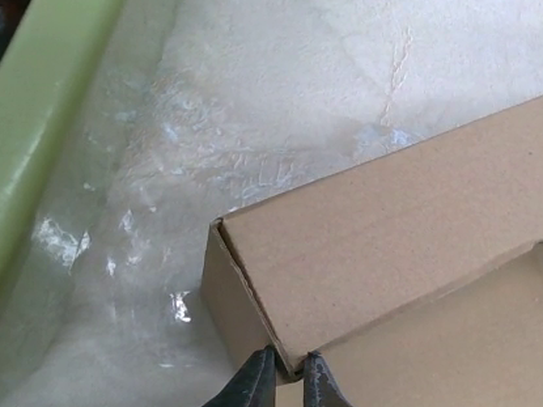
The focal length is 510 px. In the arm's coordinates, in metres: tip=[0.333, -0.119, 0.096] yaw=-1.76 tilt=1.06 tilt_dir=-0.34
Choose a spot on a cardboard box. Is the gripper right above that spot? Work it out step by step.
Cardboard box: at (403, 265)
Going straight down, the gripper lands at: (289, 363)
Gap right in the image ≈ 0.033 m
Gap up in the image ≈ 0.030 m
Image right, in the arm's axes = (cos(yaw), sin(yaw)) = (cos(-1.76), sin(-1.76)) = (-0.188, -0.982)
Image up, in the arm's axes = (-sin(yaw), cos(yaw)) = (0.982, -0.188)
Move = gap right × image right + gap up × image up = 0.033 × (-0.188, -0.982) + 0.030 × (0.982, -0.188) = (0.023, -0.038) m
New position = tip + move = (0.333, -0.119) + (0.023, -0.038) = (0.356, -0.157) m
Distance to move = √(0.023² + (-0.038)²) = 0.044 m
Lined up (within 0.02 m)? 0.044 ≥ 0.02, so no
